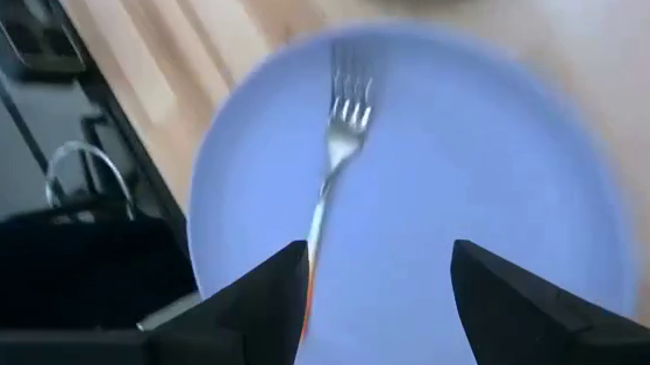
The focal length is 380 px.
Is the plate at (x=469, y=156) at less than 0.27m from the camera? yes
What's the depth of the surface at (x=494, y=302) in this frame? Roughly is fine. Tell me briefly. Seen from the camera, the surface at (x=494, y=302) lies at a depth of 0.08m.
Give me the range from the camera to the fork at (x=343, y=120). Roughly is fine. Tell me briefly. From the viewpoint of this photo, the fork at (x=343, y=120) is 0.24m away.
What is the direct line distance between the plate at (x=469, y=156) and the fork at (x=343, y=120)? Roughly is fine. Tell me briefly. From the plate at (x=469, y=156) to the fork at (x=343, y=120) it is 0.08m.
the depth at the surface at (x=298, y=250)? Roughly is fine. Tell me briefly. The camera is separated from the surface at (x=298, y=250) by 0.10m.
